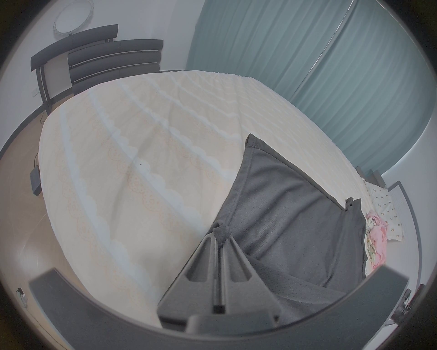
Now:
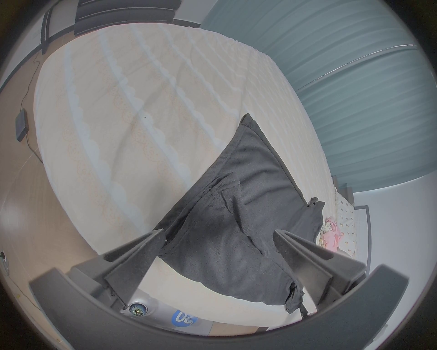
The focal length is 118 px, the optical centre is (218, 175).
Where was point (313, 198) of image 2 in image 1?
[348, 200]
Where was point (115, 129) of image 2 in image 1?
[110, 182]
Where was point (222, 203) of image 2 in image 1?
[251, 244]
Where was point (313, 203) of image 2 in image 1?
[350, 205]
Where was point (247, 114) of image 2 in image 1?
[250, 135]
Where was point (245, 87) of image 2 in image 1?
[239, 110]
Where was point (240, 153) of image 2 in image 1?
[254, 178]
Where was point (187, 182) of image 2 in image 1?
[198, 229]
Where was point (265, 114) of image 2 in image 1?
[268, 129]
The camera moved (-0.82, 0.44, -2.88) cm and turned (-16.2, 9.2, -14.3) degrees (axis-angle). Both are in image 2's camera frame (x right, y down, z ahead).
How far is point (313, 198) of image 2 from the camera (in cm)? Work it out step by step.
Match in image 1: (348, 200)
Lens distortion: too large to triangulate
Depth by eye ≈ 40.5 cm
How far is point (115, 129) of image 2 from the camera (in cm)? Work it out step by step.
Match in image 1: (110, 182)
Lens distortion: too large to triangulate
Depth by eye ≈ 10.8 cm
